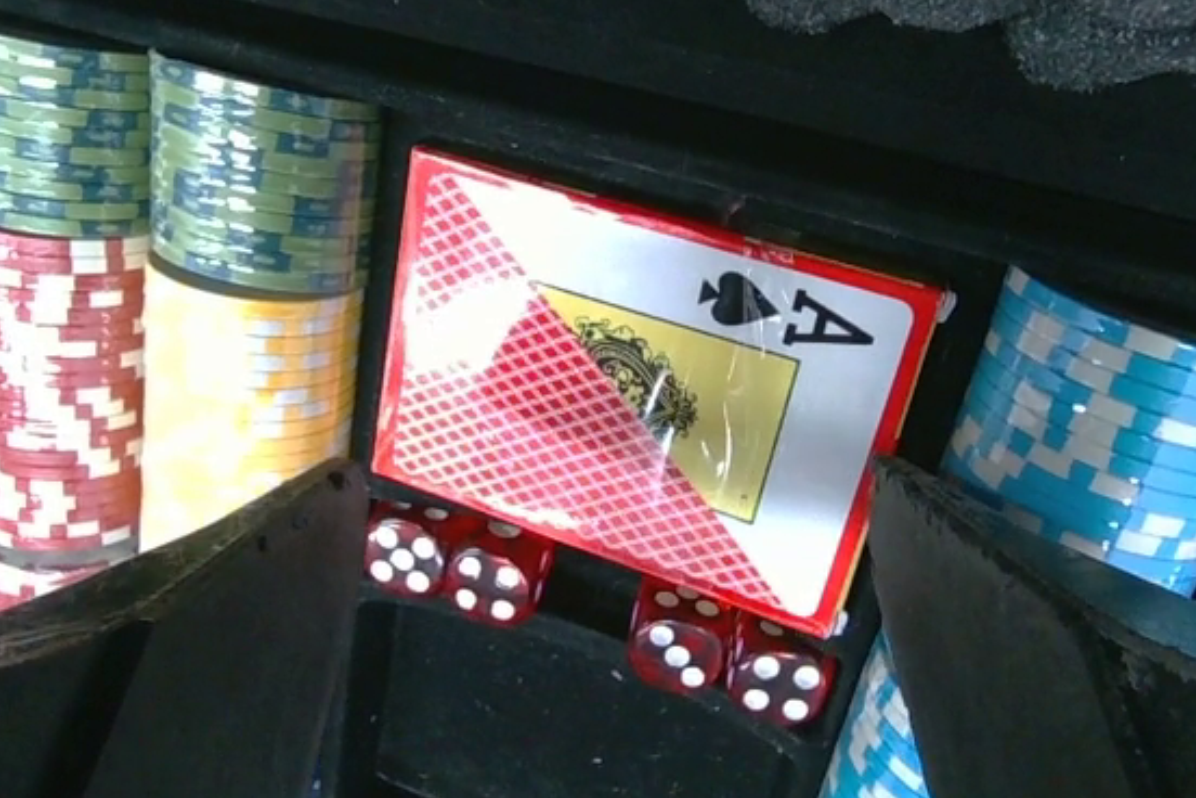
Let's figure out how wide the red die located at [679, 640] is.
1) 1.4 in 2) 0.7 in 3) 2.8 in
2
